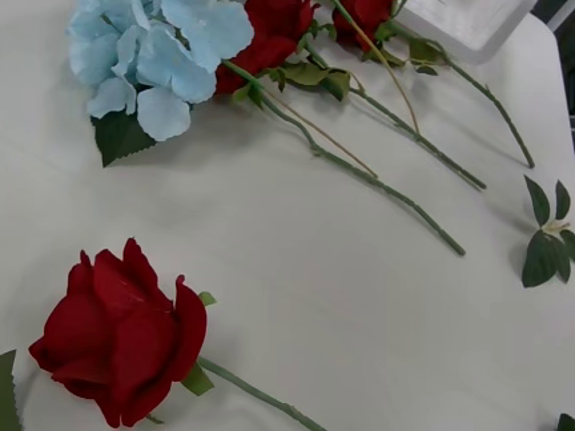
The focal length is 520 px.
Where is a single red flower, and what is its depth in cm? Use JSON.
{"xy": [121, 334], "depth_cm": 23.9}
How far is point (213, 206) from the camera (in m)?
0.39
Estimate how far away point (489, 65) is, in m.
0.74
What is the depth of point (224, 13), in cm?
34.0
